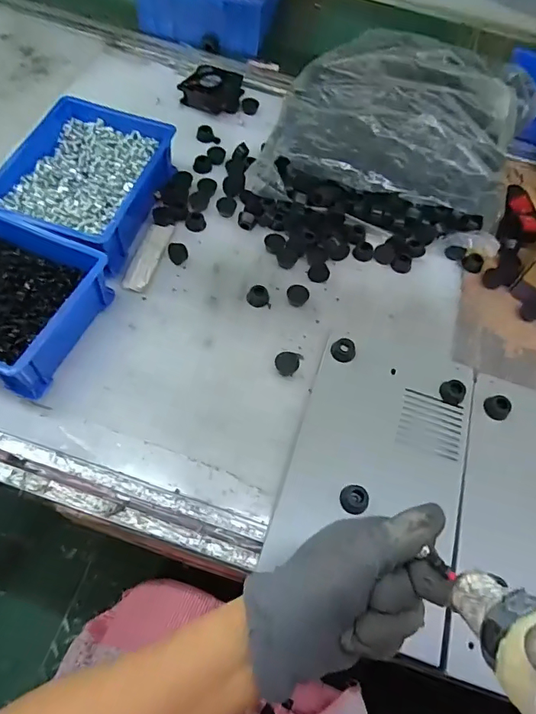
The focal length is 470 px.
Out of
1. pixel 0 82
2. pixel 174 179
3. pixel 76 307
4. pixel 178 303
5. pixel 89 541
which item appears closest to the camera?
pixel 76 307

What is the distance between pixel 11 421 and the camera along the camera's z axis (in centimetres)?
44.0

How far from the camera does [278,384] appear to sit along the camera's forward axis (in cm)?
47.9

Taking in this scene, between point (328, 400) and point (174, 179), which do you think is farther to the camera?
point (174, 179)

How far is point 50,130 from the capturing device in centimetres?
55.6

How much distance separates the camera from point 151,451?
0.439 m

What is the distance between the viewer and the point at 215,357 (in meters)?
0.489

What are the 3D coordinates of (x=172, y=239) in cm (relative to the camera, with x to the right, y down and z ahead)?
(-11.2, -13.8, 55.2)

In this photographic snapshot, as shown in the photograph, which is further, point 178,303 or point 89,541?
point 89,541

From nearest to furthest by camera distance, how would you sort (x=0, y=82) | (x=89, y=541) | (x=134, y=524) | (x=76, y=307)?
1. (x=134, y=524)
2. (x=76, y=307)
3. (x=0, y=82)
4. (x=89, y=541)

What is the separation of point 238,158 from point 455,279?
316 millimetres

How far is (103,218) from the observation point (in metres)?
0.497

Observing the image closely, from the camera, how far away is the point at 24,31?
2.315 feet

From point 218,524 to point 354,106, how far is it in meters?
0.526

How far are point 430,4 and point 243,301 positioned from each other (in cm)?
81.5

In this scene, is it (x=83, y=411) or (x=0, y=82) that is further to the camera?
(x=0, y=82)

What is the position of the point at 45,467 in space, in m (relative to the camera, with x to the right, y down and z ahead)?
(-0.199, 0.099, 0.419)

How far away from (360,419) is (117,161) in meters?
0.412

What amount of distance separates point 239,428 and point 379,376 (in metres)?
0.151

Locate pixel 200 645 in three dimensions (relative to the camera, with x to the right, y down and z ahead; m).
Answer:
(-0.039, 0.167, 0.272)

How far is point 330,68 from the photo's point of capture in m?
0.638

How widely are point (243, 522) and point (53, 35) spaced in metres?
0.762

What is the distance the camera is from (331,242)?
53.7 centimetres
